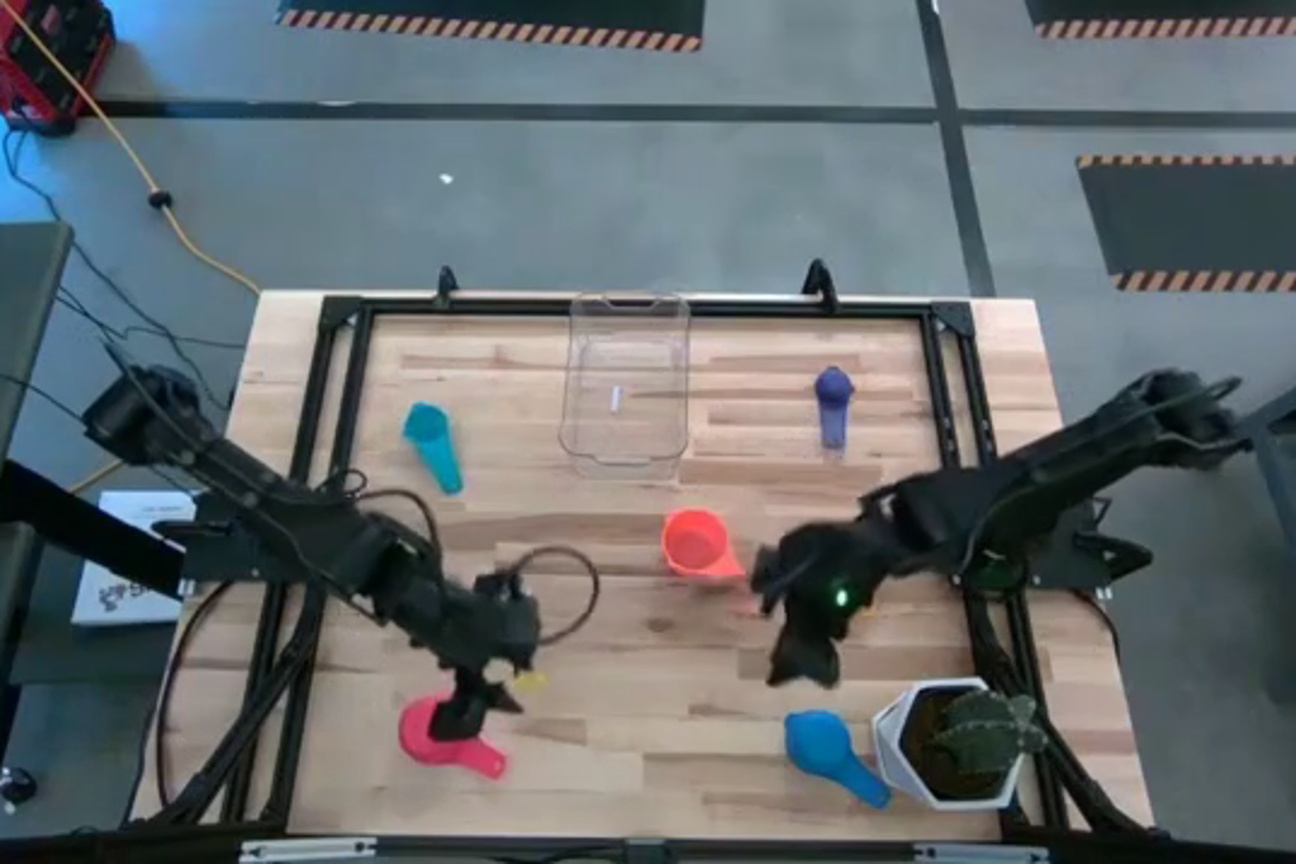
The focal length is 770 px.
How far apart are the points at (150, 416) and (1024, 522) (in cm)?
91.4
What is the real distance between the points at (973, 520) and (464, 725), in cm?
48.7
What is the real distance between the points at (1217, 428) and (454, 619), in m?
0.68
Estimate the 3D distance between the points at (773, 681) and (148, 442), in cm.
62.4
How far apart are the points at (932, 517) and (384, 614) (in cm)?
48.4
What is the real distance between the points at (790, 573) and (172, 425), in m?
0.57
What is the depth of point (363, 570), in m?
0.65
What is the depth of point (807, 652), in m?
0.70
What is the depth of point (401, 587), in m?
0.66
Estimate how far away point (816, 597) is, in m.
0.75
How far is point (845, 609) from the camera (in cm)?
74.6
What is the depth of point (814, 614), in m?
0.76
